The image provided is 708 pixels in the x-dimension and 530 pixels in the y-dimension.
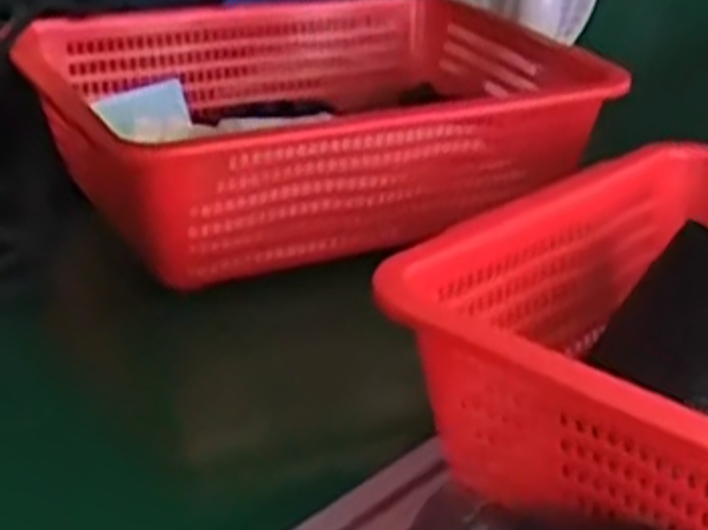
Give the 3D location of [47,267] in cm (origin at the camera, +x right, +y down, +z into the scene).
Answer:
(-20.0, 0.1, 83.8)

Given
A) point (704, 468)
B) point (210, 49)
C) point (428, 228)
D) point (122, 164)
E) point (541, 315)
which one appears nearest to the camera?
point (704, 468)

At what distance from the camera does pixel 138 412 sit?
2.780 feet

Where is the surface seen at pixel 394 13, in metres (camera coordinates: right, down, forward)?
(0.034, -0.213, 1.052)

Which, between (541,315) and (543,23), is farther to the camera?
(543,23)

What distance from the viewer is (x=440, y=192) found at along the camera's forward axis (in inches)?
32.79

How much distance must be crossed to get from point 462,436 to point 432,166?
27.3 centimetres

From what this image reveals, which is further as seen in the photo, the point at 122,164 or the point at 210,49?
the point at 210,49

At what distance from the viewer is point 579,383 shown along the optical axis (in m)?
0.489

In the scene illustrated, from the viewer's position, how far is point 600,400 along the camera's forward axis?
1.589ft

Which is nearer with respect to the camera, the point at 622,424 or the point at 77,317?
the point at 622,424

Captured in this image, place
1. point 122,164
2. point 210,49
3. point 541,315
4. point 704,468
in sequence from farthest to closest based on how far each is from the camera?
point 210,49 > point 122,164 > point 541,315 > point 704,468

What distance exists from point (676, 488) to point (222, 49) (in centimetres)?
63.9

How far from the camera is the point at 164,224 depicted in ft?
2.541

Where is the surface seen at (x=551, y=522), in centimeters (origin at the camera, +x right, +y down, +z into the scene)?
(8.7, 11.4, 54.7)

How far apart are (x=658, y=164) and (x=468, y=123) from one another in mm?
146

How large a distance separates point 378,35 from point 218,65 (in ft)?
0.453

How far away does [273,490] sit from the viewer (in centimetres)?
81.4

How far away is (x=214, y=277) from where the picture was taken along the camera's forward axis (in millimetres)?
798

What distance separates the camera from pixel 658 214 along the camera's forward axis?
68.3 centimetres

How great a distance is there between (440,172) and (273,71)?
0.261m

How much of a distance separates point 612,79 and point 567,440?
40.3cm

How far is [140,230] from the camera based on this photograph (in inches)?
31.56
